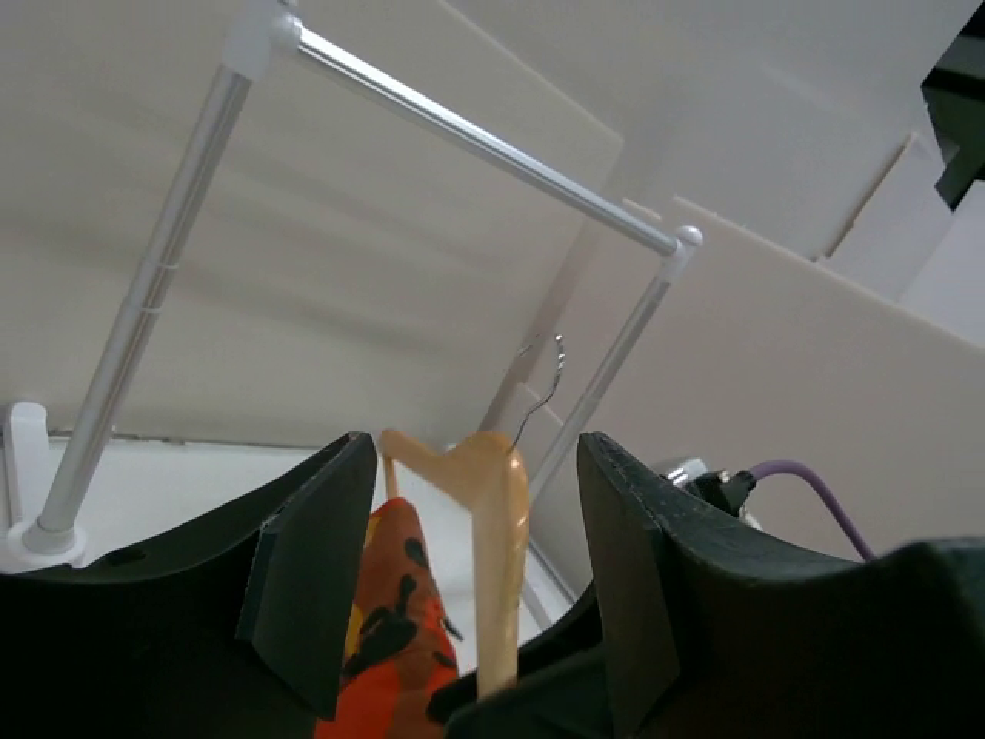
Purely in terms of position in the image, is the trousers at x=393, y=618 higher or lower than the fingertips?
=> lower
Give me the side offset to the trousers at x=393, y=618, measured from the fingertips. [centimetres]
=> 5.5 centimetres to the left
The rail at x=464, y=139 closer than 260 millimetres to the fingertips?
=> no
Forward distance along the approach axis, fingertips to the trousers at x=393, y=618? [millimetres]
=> approximately 31 millimetres
